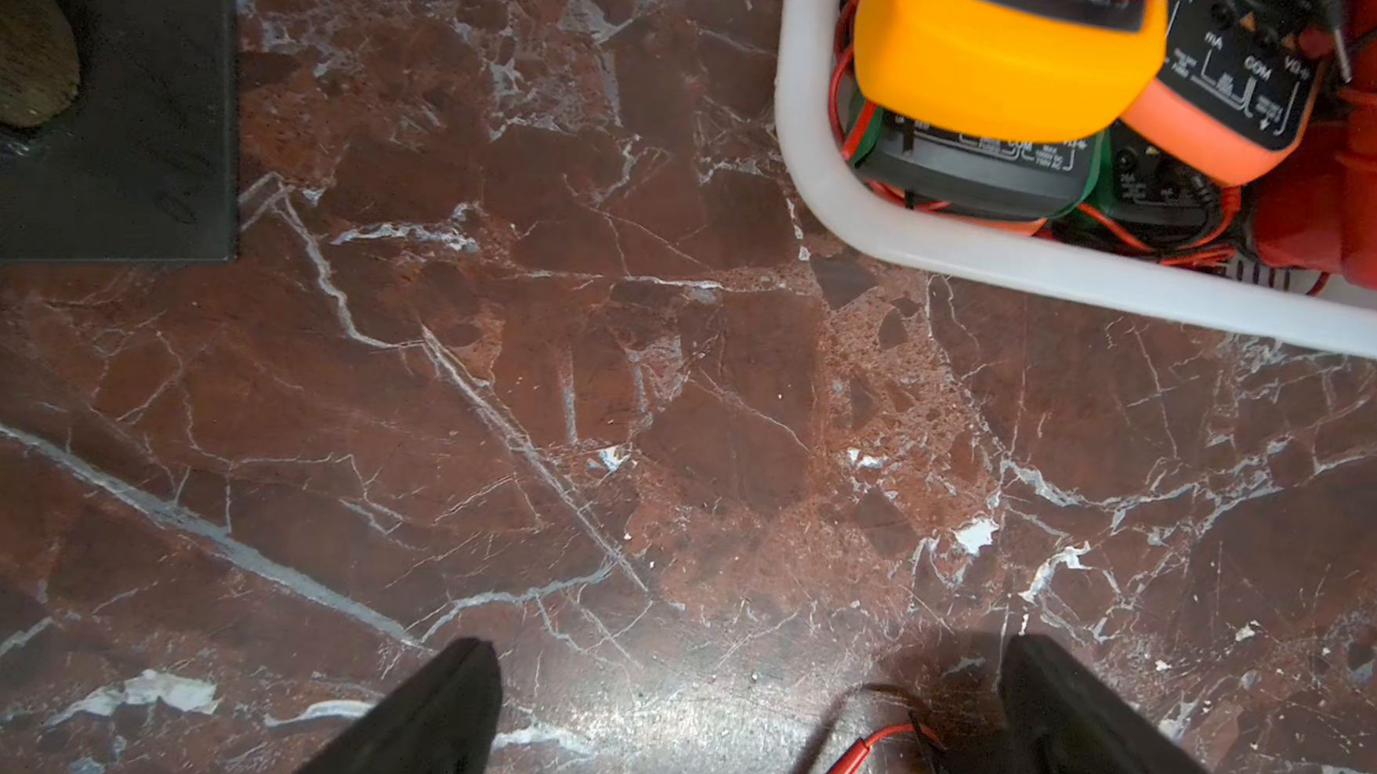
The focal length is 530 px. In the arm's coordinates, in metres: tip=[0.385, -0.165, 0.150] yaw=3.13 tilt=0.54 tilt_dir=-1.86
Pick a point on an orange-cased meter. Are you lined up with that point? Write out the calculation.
Orange-cased meter: pixel (1000, 52)
Where the gripper would land: (698, 505)
Gap right in the image ~ 0.053 m
Gap up in the image ~ 0.111 m
Image right, in the arm's axes = (cos(yaw), sin(yaw)) = (cos(3.13), sin(3.13)) = (-1.000, 0.012)
Image up, in the arm's axes = (-sin(yaw), cos(yaw)) = (-0.012, -1.000)
Move = gap right * image right + gap up * image up = 0.053 * (-1.000, 0.012) + 0.111 * (-0.012, -1.000) = (-0.054, -0.110) m
New position = tip + move = (0.385, -0.165) + (-0.054, -0.110) = (0.331, -0.275) m
Distance to move = sqrt((-0.054)**2 + (-0.110)**2) = 0.123 m
Lined up (within 0.02 m)? 0.123 >= 0.02, so no
